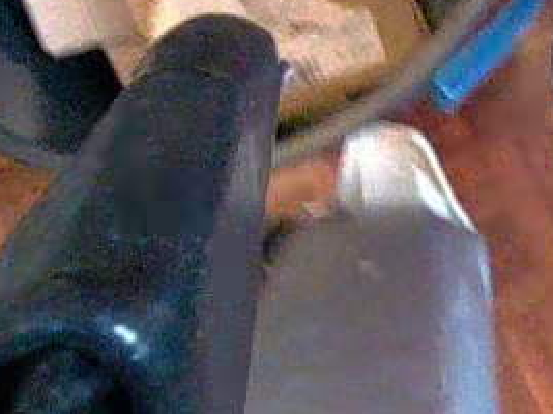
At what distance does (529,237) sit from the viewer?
60.4 centimetres

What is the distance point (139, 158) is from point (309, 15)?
16.30 inches

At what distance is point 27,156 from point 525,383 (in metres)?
0.42

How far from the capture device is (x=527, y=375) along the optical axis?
2.025 ft

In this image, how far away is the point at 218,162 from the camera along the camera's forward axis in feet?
0.22

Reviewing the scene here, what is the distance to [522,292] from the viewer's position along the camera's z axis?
24.04 inches

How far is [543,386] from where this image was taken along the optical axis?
615mm

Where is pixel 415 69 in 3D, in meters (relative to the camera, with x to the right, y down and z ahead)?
(0.053, -0.053, 0.312)

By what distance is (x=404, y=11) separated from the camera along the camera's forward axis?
0.44 metres

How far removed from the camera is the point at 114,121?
7.3 cm

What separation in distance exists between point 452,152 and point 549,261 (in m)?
0.11

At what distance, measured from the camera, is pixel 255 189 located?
7.7 cm

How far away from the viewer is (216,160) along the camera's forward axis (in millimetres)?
67

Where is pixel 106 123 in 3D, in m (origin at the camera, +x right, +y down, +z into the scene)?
(-0.014, -0.007, 0.074)

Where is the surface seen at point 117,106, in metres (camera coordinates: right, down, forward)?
(-0.014, -0.009, 0.076)
